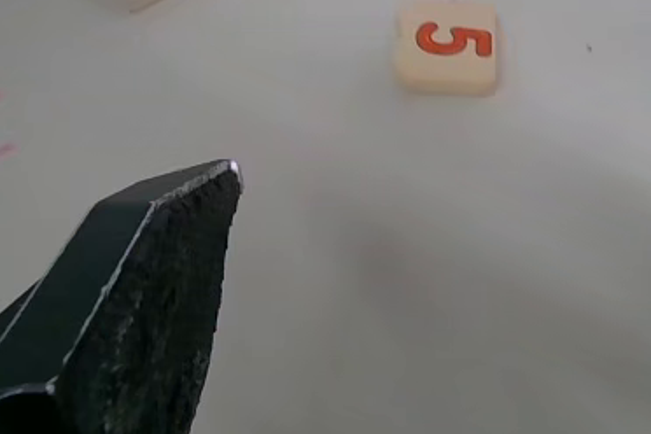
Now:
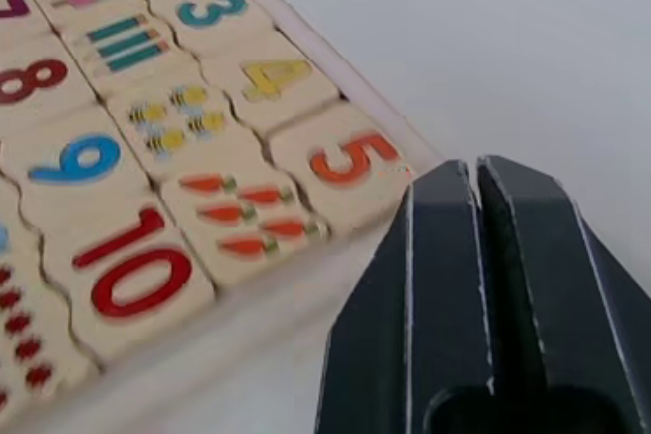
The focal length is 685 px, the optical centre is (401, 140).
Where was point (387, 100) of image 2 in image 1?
out of view
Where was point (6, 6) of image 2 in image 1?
out of view
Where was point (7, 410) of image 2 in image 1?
out of view
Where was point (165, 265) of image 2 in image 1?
out of view
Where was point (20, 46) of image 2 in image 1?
out of view
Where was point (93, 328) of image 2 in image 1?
out of view
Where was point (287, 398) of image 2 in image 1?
out of view
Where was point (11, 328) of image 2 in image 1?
out of view
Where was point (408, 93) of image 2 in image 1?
out of view
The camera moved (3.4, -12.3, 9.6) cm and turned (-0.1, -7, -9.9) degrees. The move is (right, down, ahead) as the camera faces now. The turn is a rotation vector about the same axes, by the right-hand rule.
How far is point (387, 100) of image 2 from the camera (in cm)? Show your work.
Match in image 1: out of view, so can't triangulate
Depth ~ 19.3 cm
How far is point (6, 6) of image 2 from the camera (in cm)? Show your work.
Match in image 1: out of view, so can't triangulate
Depth ~ 21.0 cm
